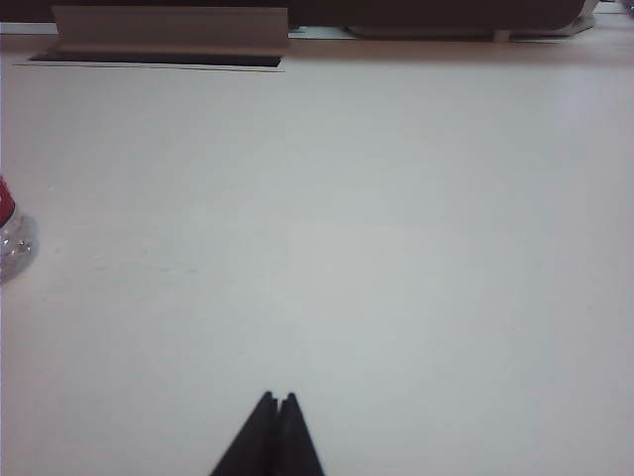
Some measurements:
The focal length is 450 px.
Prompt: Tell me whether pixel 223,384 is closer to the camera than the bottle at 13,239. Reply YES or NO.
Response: YES.

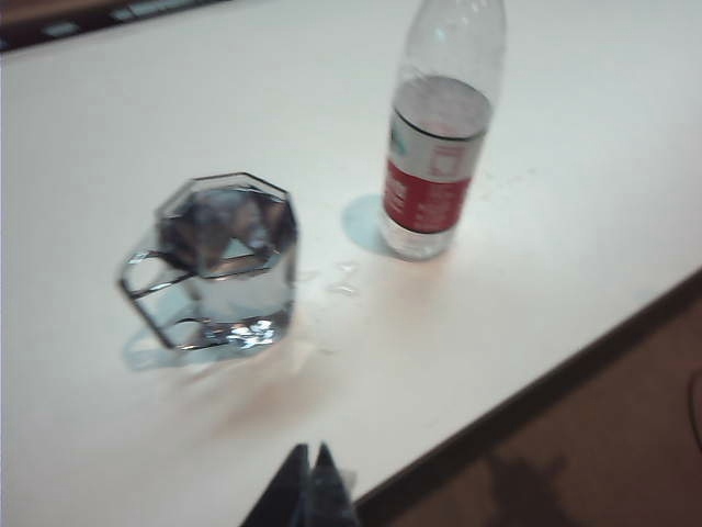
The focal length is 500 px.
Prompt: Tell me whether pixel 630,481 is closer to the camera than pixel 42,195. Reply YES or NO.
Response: NO.

